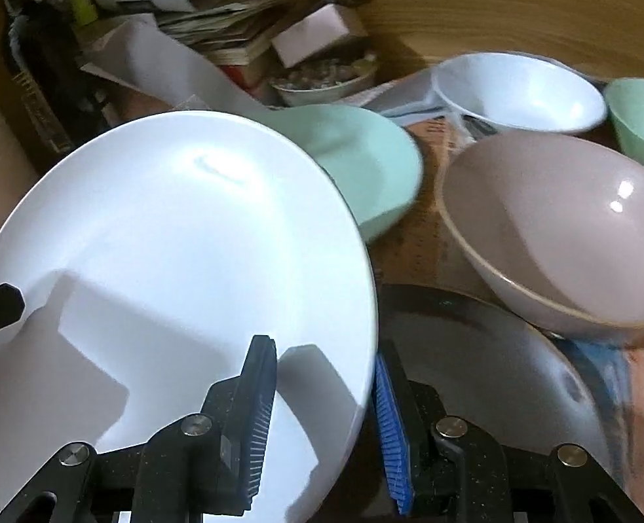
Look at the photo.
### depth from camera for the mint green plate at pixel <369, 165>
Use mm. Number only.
303

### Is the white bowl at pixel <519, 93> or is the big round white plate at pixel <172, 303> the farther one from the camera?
white bowl

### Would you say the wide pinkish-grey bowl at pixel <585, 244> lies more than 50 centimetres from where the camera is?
no

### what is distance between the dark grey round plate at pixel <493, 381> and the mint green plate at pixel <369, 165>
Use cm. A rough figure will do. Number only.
19

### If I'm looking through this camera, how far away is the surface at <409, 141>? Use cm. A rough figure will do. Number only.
29

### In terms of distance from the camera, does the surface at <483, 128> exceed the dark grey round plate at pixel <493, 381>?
yes

